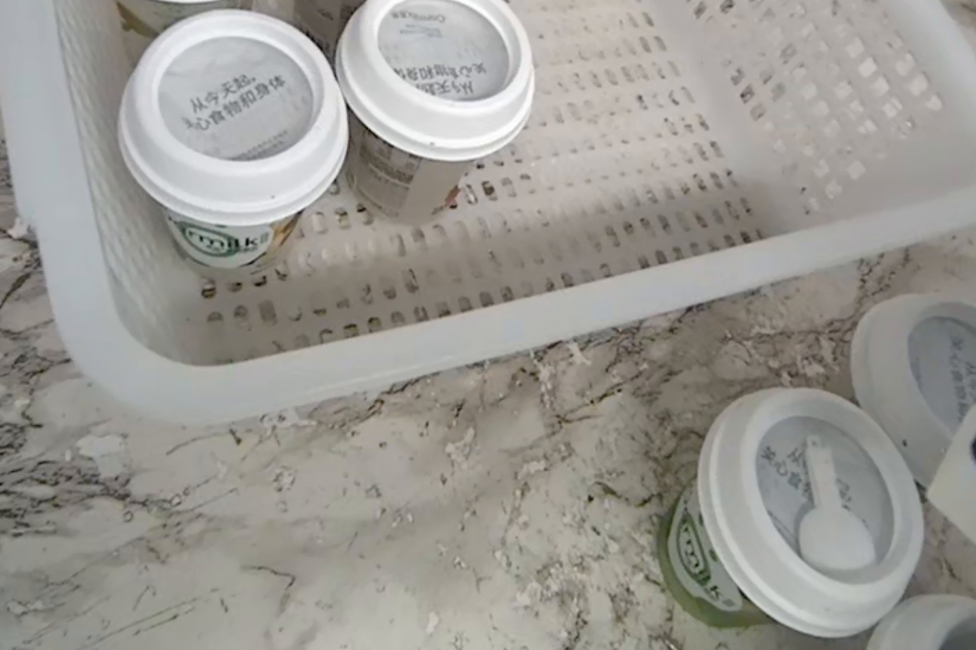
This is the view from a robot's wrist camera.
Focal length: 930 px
Is the yogurt cup at (x=231, y=120) small enough across to fit a 6.1 inches opening? Answer yes or no. -> yes
For my depth test, please say which of the white basket at (x=768, y=120) and the yogurt cup at (x=231, y=120) is the farther object. -> the white basket
